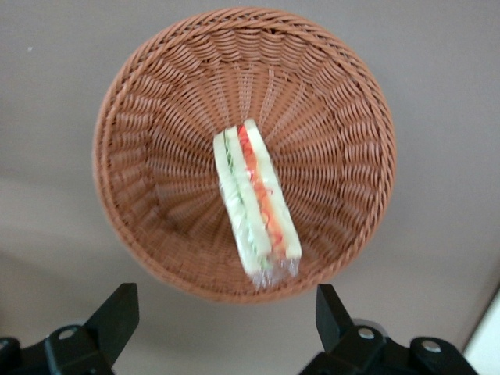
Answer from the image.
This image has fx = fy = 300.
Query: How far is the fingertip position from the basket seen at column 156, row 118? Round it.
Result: 23 cm
